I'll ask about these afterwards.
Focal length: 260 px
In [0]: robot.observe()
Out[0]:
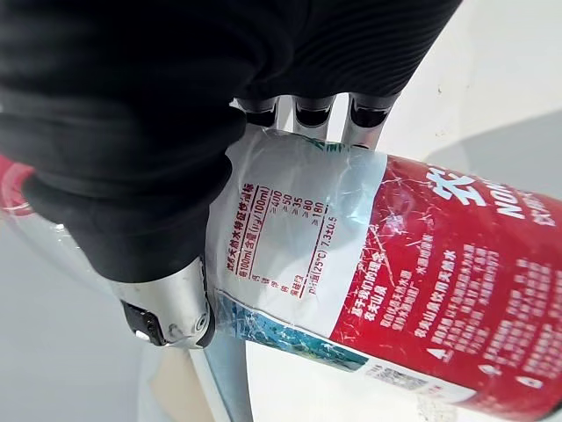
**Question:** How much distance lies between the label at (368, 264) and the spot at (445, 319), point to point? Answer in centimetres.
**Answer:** 2.6 cm

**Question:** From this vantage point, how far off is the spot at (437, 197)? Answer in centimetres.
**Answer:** 8.1 cm

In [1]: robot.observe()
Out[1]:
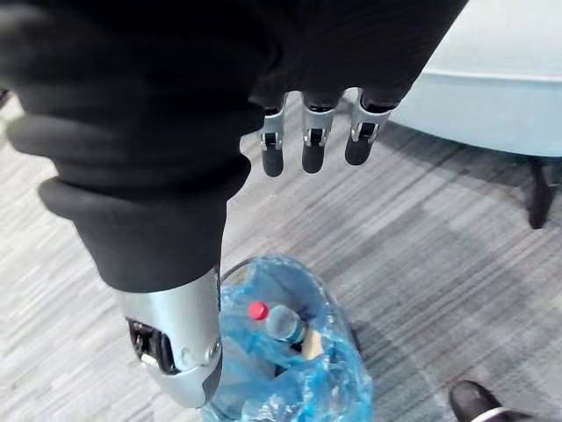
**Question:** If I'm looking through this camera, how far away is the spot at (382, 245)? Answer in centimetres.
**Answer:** 56.1 cm

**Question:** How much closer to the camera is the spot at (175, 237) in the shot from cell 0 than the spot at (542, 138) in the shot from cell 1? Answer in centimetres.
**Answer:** 27.3 cm

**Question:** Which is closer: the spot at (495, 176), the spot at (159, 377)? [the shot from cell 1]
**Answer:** the spot at (159, 377)

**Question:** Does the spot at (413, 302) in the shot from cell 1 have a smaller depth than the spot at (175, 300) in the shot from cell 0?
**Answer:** nope

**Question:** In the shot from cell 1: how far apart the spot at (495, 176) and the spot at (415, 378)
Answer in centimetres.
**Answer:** 41.8 cm

